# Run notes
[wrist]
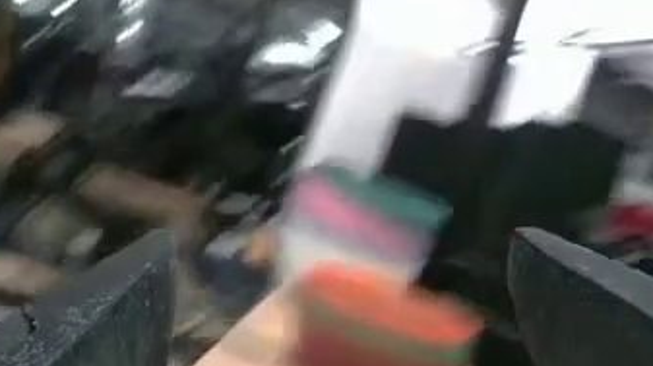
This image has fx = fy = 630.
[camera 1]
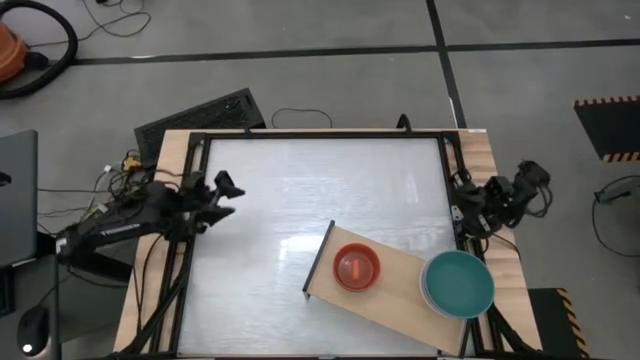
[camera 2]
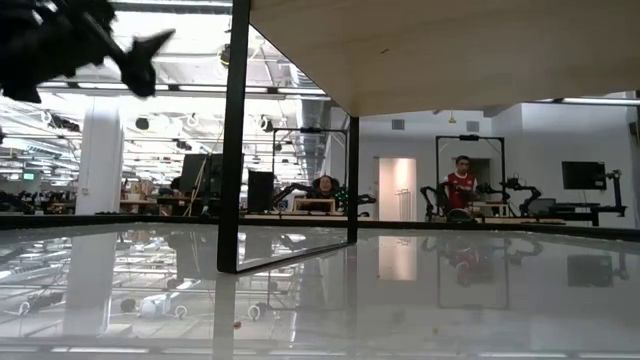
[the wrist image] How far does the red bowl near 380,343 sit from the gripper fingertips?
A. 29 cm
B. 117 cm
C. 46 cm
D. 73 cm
A

